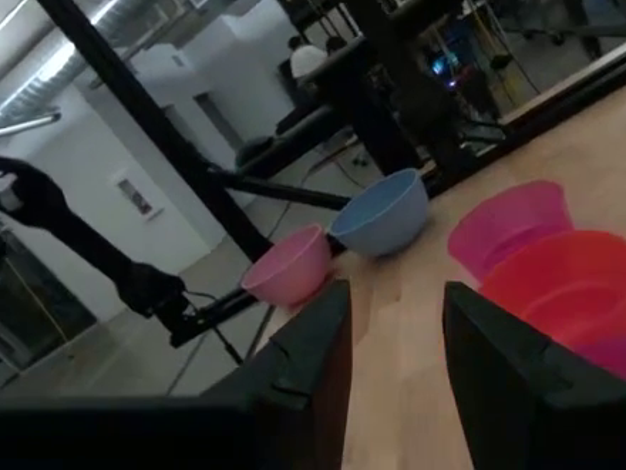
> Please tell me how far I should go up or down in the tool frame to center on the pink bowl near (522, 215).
Go 108 mm down.
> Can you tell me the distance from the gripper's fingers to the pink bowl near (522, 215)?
Around 392 mm, I'd say.
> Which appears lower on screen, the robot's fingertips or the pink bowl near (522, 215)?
The robot's fingertips are lower in the camera image.
